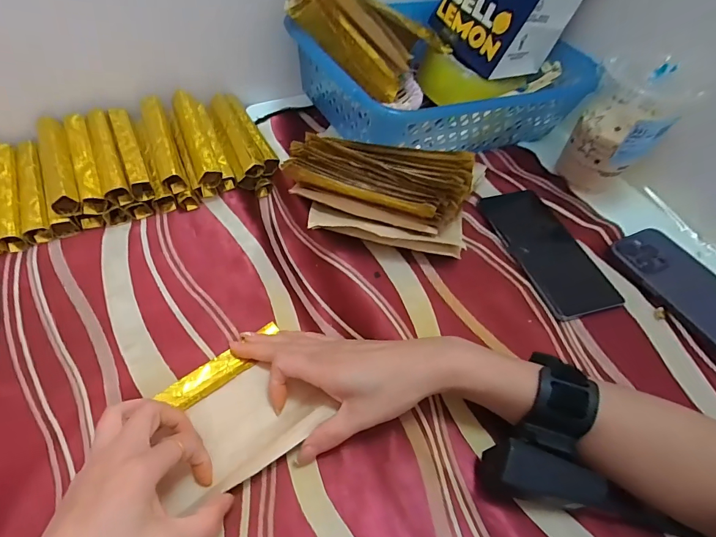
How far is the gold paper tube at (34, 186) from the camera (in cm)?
41.6
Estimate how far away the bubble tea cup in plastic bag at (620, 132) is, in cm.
41.7
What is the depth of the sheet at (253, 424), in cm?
30.5
